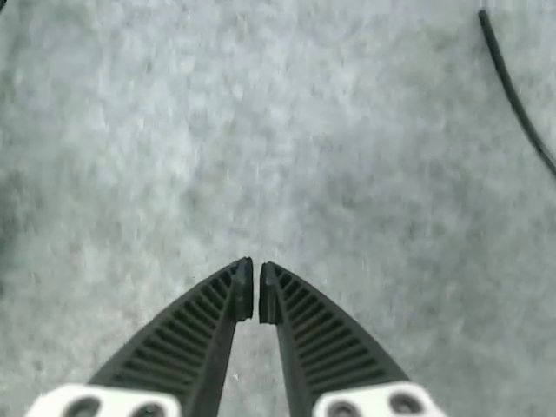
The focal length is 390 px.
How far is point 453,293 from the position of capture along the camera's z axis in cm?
18.6

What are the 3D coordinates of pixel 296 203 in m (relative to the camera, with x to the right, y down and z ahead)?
(0.005, -0.002, 0.185)

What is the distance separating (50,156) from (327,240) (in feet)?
0.441

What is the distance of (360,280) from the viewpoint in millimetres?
184

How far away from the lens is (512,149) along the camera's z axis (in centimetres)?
18.9

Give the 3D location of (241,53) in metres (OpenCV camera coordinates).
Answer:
(-0.021, -0.074, 0.187)

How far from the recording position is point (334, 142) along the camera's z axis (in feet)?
0.611

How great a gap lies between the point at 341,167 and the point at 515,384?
0.132m

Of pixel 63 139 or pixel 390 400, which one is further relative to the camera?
pixel 63 139

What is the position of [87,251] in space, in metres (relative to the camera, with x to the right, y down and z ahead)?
(-0.092, 0.020, 0.181)

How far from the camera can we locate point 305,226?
184 millimetres

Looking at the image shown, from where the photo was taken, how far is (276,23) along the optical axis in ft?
0.616

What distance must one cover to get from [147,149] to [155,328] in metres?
0.111

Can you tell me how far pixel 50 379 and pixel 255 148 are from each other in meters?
0.141

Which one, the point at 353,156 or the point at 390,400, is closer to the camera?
the point at 390,400

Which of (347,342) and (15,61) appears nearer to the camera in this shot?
(347,342)

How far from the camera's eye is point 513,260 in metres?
0.187

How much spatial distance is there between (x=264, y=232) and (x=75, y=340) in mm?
99

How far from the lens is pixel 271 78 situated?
18.6 centimetres

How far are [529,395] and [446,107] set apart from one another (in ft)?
0.468

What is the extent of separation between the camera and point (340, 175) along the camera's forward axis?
18.6cm
